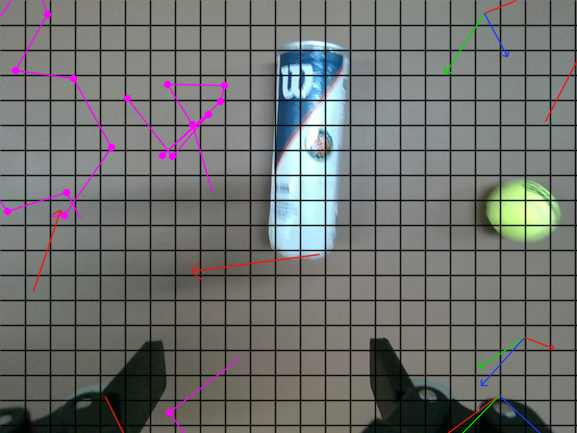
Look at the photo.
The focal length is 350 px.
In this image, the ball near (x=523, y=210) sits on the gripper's right.
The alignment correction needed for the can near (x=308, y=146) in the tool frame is 3 cm right and 11 cm up.
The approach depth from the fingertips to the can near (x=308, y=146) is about 20 cm.
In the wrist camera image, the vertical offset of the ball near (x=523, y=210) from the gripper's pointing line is 4 cm up.
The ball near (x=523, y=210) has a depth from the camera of 36 cm.
